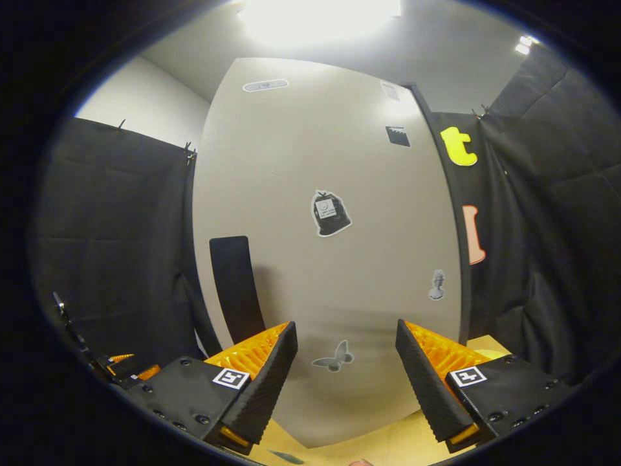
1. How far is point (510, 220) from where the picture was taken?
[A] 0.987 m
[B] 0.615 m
[B]
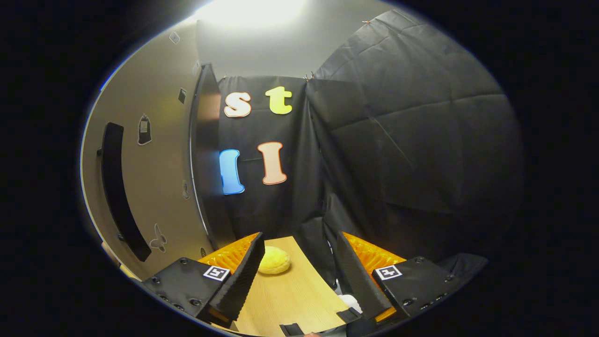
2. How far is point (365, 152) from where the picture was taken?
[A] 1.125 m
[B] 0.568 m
[B]
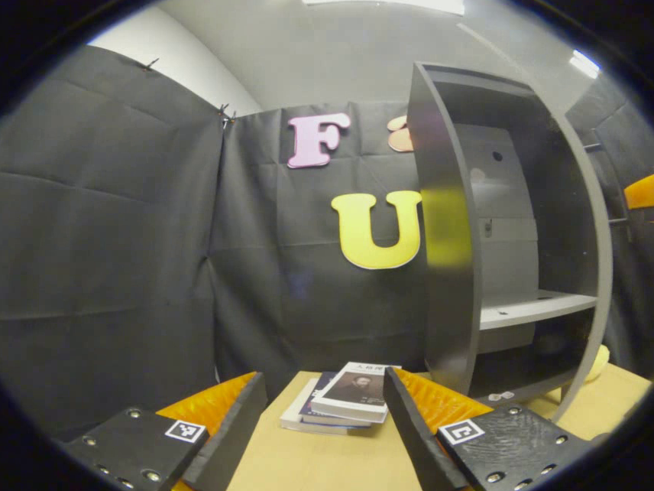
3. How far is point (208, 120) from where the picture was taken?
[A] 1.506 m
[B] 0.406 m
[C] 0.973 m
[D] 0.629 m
[C]
